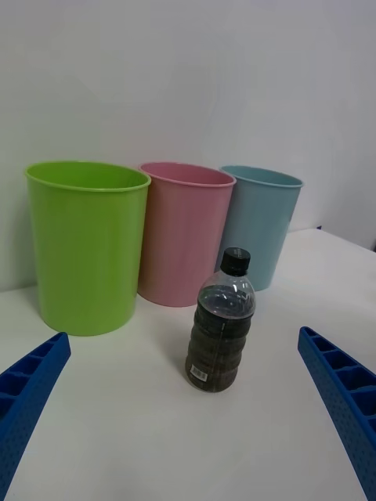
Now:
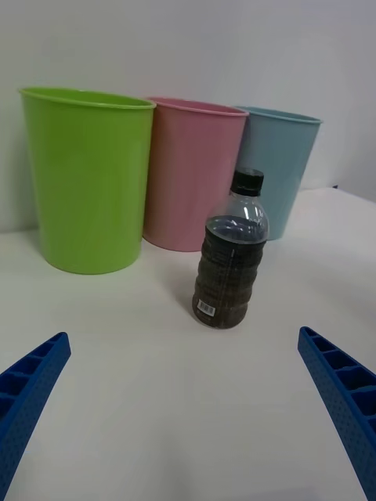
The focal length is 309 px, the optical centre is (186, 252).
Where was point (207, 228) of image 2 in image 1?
[199, 301]
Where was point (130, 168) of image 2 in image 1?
[127, 240]
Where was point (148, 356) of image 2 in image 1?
[144, 426]
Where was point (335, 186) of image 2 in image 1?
[319, 227]
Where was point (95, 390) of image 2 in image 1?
[94, 467]
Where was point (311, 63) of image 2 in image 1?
[292, 122]
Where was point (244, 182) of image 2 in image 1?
[233, 263]
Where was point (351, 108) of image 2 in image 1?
[331, 158]
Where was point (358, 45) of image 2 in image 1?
[334, 106]
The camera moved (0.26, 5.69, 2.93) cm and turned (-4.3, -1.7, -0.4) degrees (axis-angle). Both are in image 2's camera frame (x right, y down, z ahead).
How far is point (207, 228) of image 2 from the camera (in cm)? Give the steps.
Same point in image 1: (199, 301)
Lens distortion: small
Without the rotation = (199, 301) rotated by (4.3, 1.7, 0.4) degrees = (208, 278)
Disparity in y = 278 − 228 = 50 px
Pixels from centre = 278 − 252 = 26 px
Depth = (focal length × move down − pixels from centre × move ahead) / disparity = (309 × 5.69 − 26 × 2.93) / 50 = (1758.21 − 76.18) / 50 = 1682.03 / 50 = 33.6 cm
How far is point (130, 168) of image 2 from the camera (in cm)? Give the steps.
Same point in image 1: (127, 240)
Lens distortion: small
Without the rotation = (127, 240) rotated by (4.3, 1.7, 0.4) degrees = (136, 216)
Disparity in y = 216 − 168 = 48 px
Pixels from centre = 216 − 252 = -36 px
Depth = (focal length × move down − pixels from centre × move ahead) / disparity = (309 × 5.69 − (-36) × 2.93) / 48 = (1758.21 − (-105.48)) / 48 = 1863.69 / 48 = 38.8 cm
